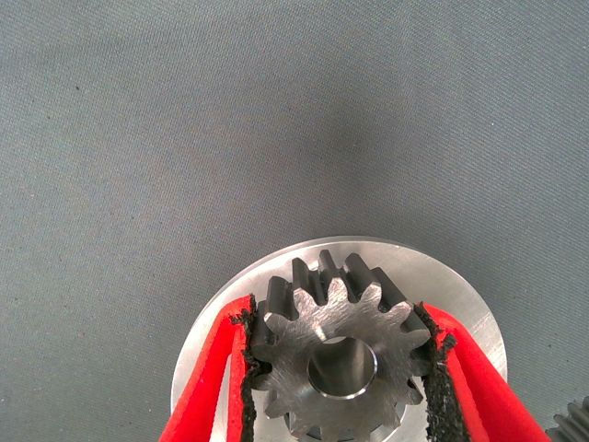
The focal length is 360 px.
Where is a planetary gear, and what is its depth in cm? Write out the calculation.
Pixel: (338, 355)
Opposite edges: (251, 343), (420, 349)
Size in pixels = sqrt((420 - 251)^2 + (349 - 343)^2) = 169 px
Actual size ≈ 3.9 cm
Distance from the camera = focal length * actual size / size in pixels = 360 * 3.9 / 169 = 8.3 cm
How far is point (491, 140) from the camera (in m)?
0.13
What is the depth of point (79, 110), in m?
0.12
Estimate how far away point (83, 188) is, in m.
0.12
